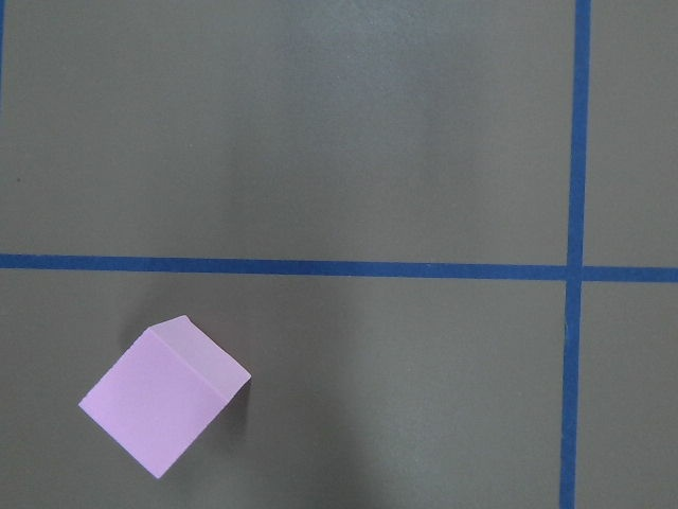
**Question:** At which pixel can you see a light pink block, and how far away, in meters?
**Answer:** column 164, row 396, 0.27 m

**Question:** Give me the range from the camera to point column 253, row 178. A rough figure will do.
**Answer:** 0.34 m

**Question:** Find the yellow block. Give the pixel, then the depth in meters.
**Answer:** There isn't a yellow block in this view.

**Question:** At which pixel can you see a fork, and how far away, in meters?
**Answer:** I don't see the fork anywhere in the frame.

